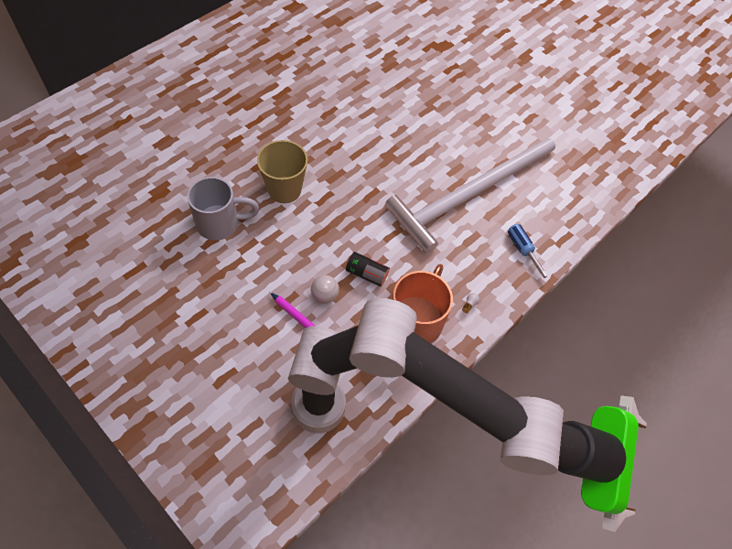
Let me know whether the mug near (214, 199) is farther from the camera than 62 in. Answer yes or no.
No.
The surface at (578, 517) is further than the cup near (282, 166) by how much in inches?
Close to 19.6 in.
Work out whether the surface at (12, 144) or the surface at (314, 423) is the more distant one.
The farther one is the surface at (12, 144).
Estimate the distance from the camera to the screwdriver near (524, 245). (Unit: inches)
Its depth is about 40.5 in.
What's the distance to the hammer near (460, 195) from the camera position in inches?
The hammer near (460, 195) sits about 42.1 in away.
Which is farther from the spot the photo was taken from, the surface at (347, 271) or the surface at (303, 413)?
The surface at (347, 271) is deeper.
